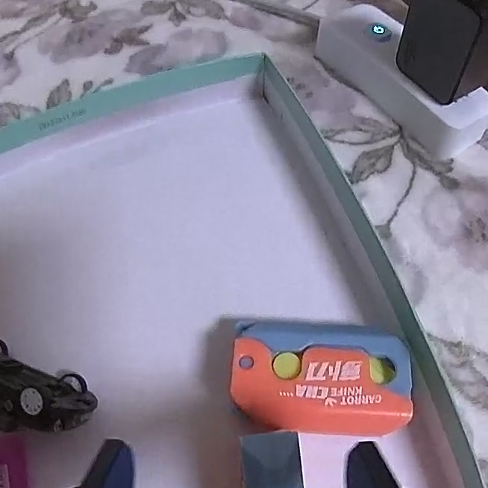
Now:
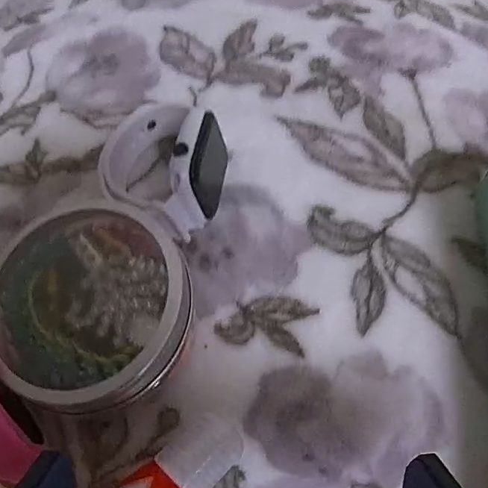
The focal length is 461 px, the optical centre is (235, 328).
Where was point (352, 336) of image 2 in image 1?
out of view
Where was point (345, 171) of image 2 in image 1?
out of view
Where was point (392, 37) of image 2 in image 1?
out of view
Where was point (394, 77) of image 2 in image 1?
out of view
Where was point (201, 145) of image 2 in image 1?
out of view
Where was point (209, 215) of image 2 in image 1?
out of view
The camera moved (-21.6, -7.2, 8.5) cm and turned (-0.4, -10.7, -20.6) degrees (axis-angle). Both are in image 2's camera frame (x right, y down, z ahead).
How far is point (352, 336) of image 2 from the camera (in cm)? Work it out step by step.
In image 1: out of view, so can't triangulate
Estimated depth ≈ 15.4 cm
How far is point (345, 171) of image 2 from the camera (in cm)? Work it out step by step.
In image 1: out of view, so can't triangulate
Estimated depth ≈ 17.7 cm
